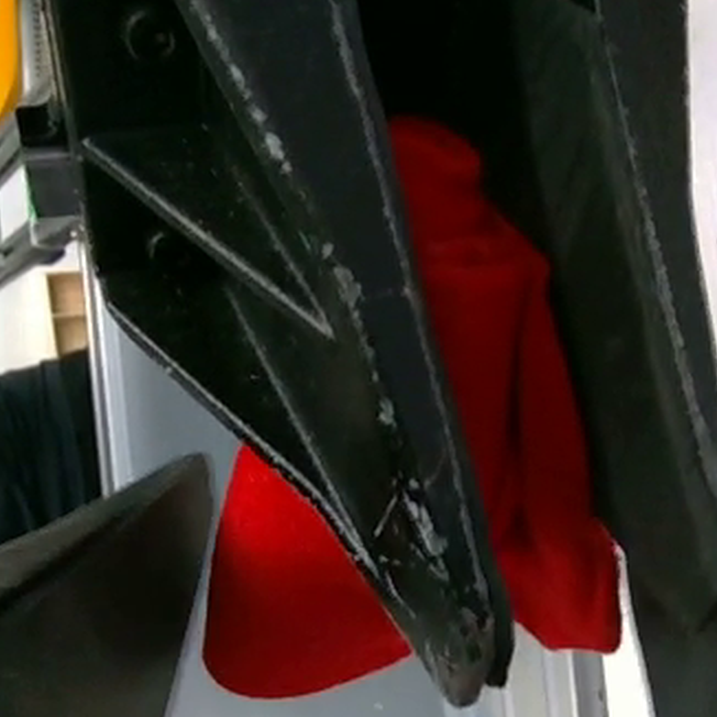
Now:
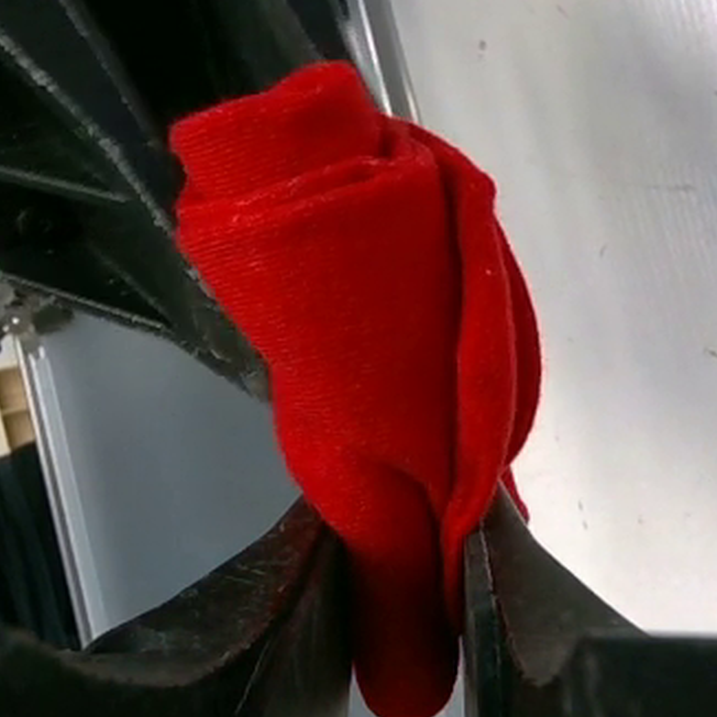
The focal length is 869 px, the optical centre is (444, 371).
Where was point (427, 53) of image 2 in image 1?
hidden
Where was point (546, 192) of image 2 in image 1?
hidden
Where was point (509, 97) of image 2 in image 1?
hidden
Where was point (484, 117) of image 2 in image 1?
hidden
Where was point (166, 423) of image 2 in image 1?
hidden
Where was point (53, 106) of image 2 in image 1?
moved
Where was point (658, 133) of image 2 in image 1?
out of view
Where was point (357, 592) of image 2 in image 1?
on the gripper
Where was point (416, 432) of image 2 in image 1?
moved
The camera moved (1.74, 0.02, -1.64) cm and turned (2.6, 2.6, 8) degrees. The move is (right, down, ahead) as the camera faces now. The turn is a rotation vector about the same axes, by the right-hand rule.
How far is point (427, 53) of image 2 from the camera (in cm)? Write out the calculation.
Match in image 1: hidden, so can't triangulate
Depth by eye ≈ 38.2 cm
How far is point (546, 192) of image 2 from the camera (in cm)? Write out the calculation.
Match in image 1: hidden, so can't triangulate
Depth by eye ≈ 34.5 cm
